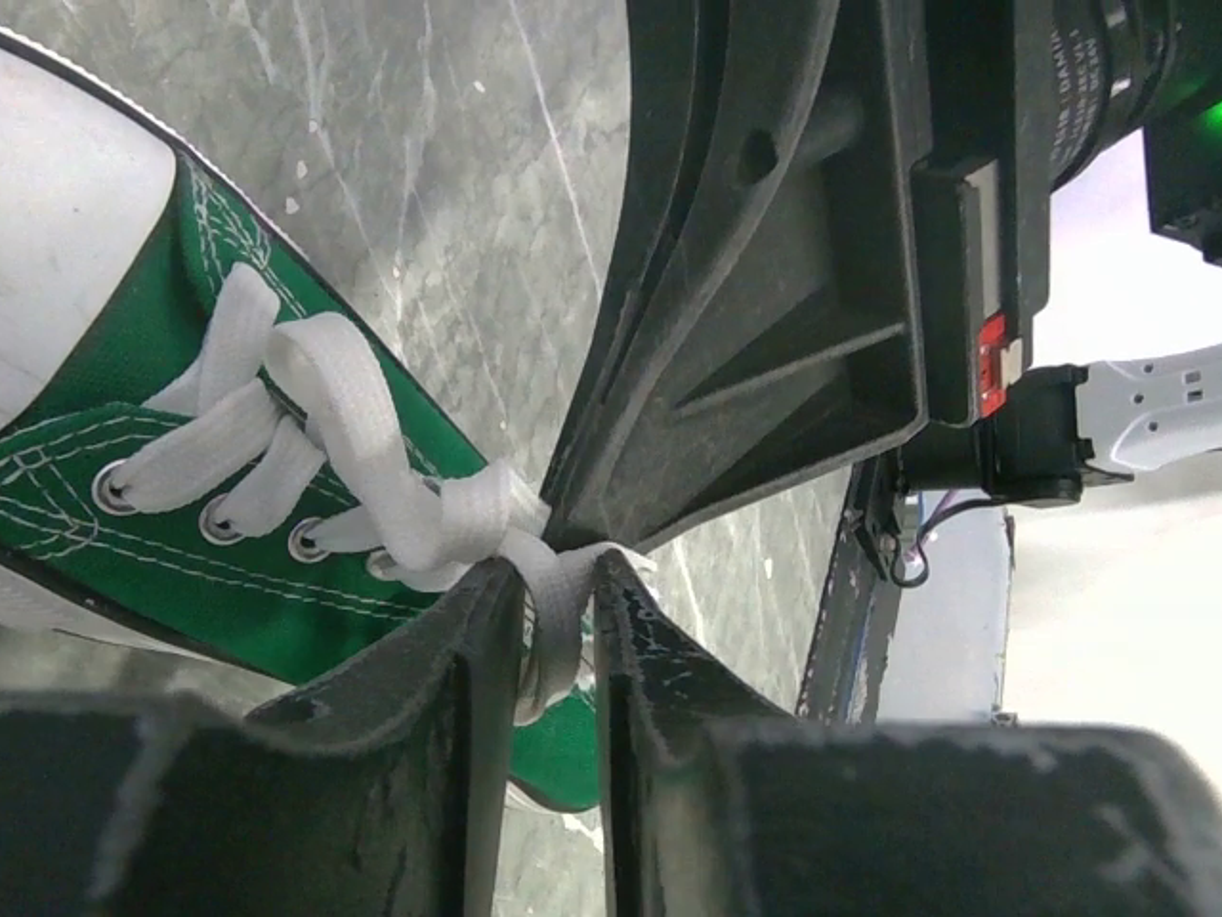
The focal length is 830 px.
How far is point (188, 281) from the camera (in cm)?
14.2
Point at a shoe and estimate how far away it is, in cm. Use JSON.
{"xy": [79, 344], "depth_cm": 12.4}
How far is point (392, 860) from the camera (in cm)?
6.8
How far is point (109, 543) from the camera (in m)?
0.131
